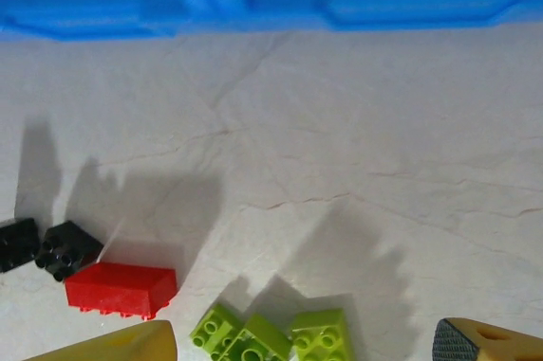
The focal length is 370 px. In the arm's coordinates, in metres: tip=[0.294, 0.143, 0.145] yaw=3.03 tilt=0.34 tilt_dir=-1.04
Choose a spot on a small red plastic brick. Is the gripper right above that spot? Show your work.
Small red plastic brick: at (127, 290)
Where the gripper would land: (350, 216)
Gap right in the picture ≈ -0.137 m
Gap up in the picture ≈ -0.047 m
Picture right, in the arm's axes = (cos(yaw), sin(yaw)) = (cos(3.03), sin(3.03)) = (-0.994, 0.111)
Picture up, in the arm's axes = (-sin(yaw), cos(yaw)) = (-0.111, -0.994)
Move = gap right × picture right + gap up × picture up = -0.137 × (-0.994, 0.111) + (-0.047) × (-0.111, -0.994) = (0.141, 0.032) m
New position = tip + move = (0.294, 0.143) + (0.141, 0.032) = (0.435, 0.175) m
Distance to move = √(0.141² + 0.032²) = 0.145 m
Lined up (within 0.02 m)? 0.145 ≥ 0.02, so no
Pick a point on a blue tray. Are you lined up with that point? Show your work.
Blue tray: at (51, 4)
Where the gripper would land: (350, 216)
Gap right in the picture ≈ -0.135 m
Gap up in the picture ≈ 0.112 m
Picture right, in the arm's axes = (cos(yaw), sin(yaw)) = (cos(3.03), sin(3.03)) = (-0.994, 0.111)
Picture up, in the arm's axes = (-sin(yaw), cos(yaw)) = (-0.111, -0.994)
Move = gap right × picture right + gap up × picture up = -0.135 × (-0.994, 0.111) + 0.112 × (-0.111, -0.994) = (0.122, -0.126) m
New position = tip + move = (0.294, 0.143) + (0.122, -0.126) = (0.416, 0.017) m
Distance to move = √(0.122² + (-0.126)²) = 0.175 m
Lined up (within 0.02 m)? 0.175 ≥ 0.02, so no
